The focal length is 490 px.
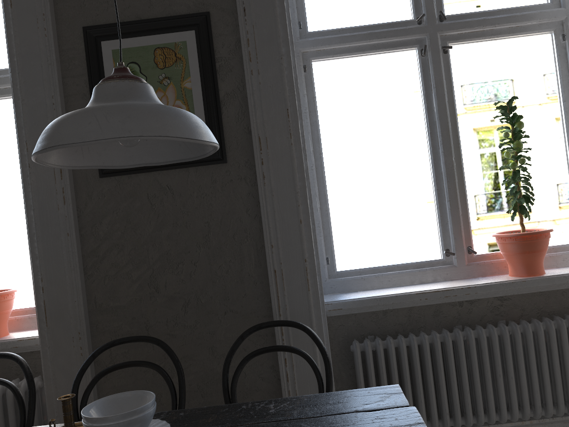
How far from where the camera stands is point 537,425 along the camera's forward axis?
2.15 m

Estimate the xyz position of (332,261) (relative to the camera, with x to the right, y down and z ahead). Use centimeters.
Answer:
(13, 23, 238)

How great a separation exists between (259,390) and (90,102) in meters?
1.38

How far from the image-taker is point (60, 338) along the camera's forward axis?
197 cm

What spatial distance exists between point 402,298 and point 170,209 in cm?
106

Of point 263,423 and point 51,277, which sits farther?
point 51,277

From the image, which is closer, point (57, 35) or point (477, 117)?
point (57, 35)

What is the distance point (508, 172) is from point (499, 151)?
28cm

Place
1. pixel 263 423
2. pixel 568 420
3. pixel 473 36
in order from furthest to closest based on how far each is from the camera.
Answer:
1. pixel 473 36
2. pixel 568 420
3. pixel 263 423

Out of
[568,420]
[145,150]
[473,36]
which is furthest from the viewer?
[473,36]

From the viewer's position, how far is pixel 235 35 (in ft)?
6.57

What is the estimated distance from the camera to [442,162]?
2.37 m

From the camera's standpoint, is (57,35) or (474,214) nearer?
(57,35)

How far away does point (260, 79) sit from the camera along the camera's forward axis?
1.97 metres

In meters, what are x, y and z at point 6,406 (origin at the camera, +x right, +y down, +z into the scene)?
(-1.30, 0.84, 2.14)

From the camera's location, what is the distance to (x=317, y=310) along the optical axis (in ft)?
6.44

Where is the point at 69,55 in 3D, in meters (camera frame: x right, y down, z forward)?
(-0.96, -0.64, 2.01)

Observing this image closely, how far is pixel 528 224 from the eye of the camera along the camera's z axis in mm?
5933

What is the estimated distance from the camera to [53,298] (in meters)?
1.97

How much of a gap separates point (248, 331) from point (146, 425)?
0.61m

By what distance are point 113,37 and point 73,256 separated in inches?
35.4

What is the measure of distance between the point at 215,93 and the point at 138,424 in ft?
4.18

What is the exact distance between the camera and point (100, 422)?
1.18 m
